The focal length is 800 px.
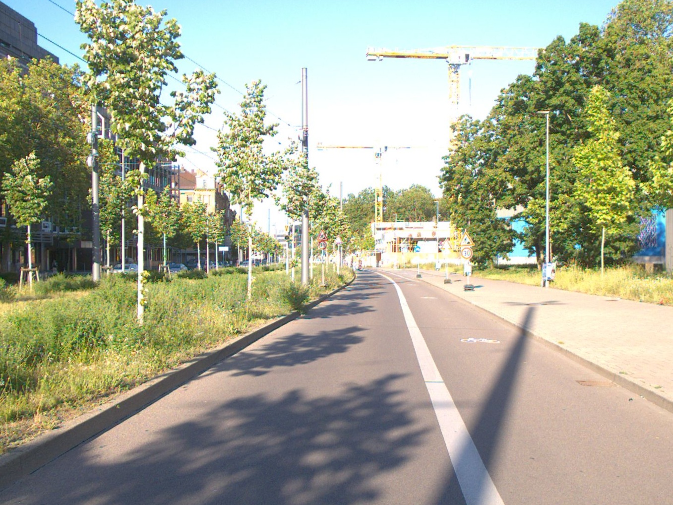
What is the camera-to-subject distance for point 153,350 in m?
10.7

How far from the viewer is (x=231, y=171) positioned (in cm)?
2284

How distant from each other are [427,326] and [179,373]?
10.1 m

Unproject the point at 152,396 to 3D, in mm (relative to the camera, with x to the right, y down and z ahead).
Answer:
(-1968, 1463, 8570)

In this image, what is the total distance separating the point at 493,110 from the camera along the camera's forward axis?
65296mm

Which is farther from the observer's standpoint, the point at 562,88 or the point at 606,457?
the point at 562,88

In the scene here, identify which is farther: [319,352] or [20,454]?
[319,352]

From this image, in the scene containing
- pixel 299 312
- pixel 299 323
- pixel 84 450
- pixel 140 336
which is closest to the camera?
pixel 84 450

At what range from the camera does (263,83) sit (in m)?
23.1

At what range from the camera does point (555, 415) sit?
816 centimetres

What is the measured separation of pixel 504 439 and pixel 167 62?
28.1 ft

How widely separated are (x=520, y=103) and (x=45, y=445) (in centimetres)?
5341

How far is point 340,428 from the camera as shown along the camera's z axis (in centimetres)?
748

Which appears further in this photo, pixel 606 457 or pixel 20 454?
pixel 606 457

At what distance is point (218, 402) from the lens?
342 inches

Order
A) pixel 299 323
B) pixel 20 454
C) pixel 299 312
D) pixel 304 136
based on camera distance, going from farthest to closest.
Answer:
pixel 304 136
pixel 299 312
pixel 299 323
pixel 20 454

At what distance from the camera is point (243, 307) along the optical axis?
17.5 metres

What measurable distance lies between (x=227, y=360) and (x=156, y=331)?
1.14m

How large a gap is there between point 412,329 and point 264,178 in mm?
6753

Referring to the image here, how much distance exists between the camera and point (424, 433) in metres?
7.33

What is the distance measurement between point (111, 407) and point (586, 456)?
4.28 meters

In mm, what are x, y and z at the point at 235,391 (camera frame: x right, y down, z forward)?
(-1187, 1561, 9422)

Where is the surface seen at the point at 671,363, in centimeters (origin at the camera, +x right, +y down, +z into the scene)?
(481, 151, 1140)
